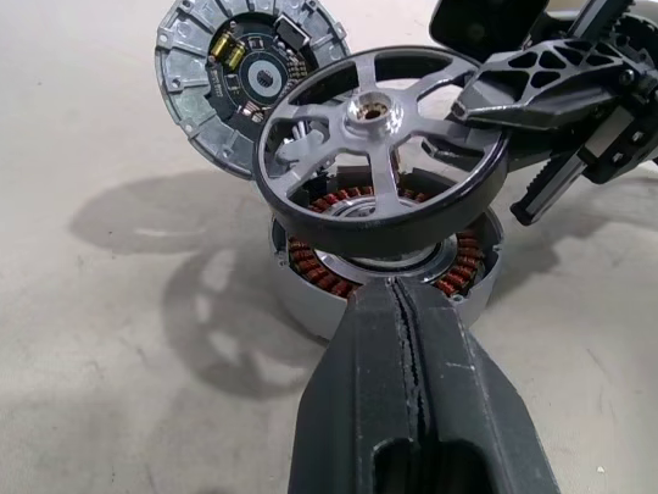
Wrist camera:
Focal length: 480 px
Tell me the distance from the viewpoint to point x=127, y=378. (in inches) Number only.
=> 7
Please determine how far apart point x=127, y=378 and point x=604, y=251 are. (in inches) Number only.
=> 9
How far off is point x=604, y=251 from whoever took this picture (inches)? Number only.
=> 9
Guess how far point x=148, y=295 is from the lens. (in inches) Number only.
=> 8
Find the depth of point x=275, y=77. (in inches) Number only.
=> 8
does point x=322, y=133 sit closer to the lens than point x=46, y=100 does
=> yes
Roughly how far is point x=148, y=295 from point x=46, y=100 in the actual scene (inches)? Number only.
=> 9
